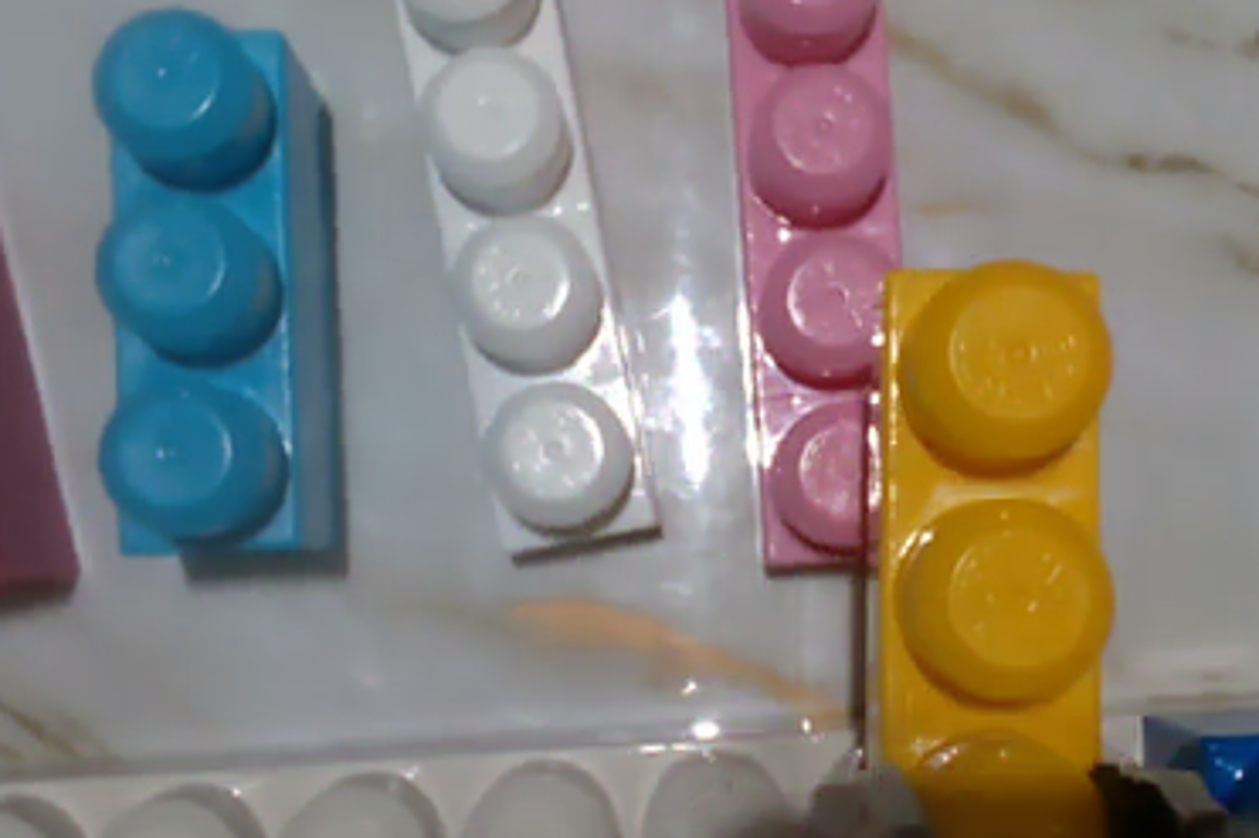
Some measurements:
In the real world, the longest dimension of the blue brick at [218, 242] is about 90 mm.
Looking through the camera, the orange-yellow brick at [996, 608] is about 193 mm away.
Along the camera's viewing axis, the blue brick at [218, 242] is 260 mm out.
